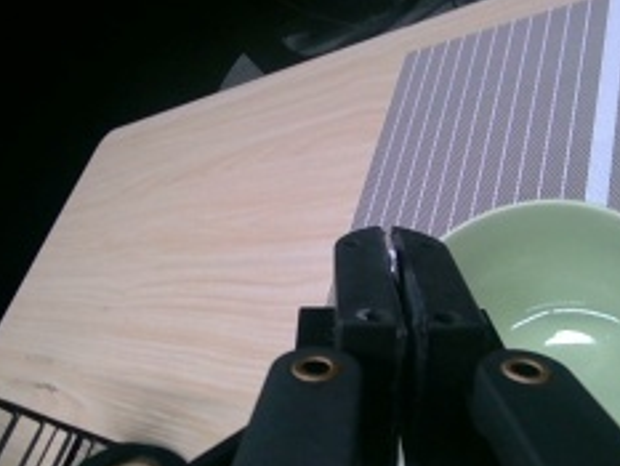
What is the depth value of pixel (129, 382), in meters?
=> 0.460m.
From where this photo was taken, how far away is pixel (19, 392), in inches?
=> 22.2in.
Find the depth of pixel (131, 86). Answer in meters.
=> 1.442m.
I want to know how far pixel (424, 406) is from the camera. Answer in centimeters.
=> 7.8cm.
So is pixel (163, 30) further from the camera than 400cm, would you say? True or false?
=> False.
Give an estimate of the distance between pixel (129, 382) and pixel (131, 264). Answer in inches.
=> 5.2in.
